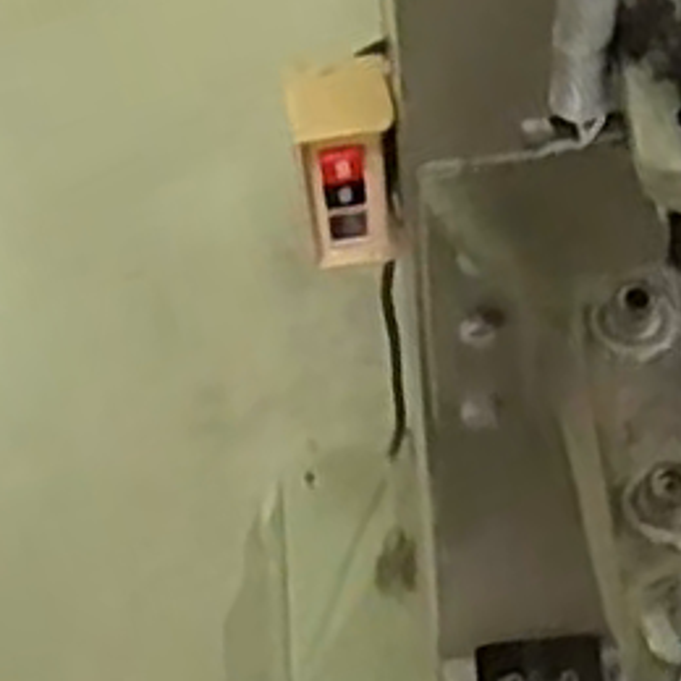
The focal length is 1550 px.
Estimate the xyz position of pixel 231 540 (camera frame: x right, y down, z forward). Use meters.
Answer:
(-0.110, 0.203, 1.573)

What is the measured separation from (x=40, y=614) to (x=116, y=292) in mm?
415

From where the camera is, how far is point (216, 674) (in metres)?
1.496

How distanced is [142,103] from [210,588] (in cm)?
73.9

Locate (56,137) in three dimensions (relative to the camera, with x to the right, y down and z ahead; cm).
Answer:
(-35.8, -25.5, 201.1)

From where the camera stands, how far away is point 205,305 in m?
1.790

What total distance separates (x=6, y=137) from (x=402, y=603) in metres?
0.919

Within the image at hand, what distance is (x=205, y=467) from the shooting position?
1.632 meters

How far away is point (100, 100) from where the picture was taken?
203.7cm

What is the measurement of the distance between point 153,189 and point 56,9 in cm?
34.2

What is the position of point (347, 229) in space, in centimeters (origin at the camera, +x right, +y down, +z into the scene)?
(0.4, -5.7, 80.0)

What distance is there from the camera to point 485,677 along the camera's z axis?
4.110 feet

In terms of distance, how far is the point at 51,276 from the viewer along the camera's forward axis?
6.164 feet

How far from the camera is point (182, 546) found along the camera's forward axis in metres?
1.568

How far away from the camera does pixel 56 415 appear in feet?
5.538

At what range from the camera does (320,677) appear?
139.7 centimetres
